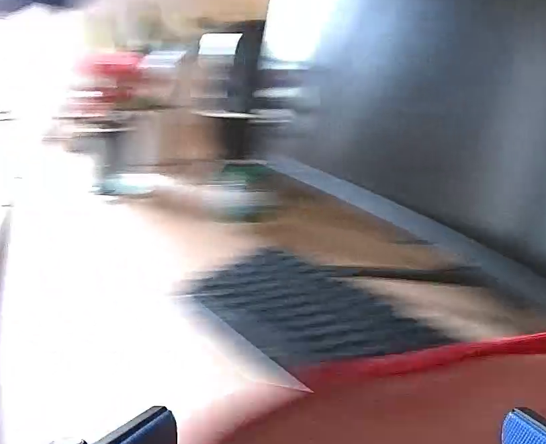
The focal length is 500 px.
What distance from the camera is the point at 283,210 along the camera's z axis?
0.836 metres

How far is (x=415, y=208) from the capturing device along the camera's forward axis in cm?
52.4

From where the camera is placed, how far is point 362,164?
0.615 meters

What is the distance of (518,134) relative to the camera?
1.293 feet

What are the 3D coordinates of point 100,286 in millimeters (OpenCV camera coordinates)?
(-215, 73, 597)

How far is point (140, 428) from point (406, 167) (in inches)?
18.84

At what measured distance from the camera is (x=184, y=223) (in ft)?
2.749

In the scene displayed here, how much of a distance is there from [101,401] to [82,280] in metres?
0.258

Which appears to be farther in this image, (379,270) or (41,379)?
(379,270)

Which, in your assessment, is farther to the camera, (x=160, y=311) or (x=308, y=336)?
(x=160, y=311)

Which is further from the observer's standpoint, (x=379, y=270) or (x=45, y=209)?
(x=45, y=209)

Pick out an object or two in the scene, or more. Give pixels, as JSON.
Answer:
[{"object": "red garment", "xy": [499, 411]}]

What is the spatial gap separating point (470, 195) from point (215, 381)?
0.288 metres

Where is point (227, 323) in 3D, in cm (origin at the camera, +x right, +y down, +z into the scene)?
(-4.7, 10.1, 49.9)

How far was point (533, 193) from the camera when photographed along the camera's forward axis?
0.379m

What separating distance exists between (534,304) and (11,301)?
1.844ft

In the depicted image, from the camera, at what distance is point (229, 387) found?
40.6cm

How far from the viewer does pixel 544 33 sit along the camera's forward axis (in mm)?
364
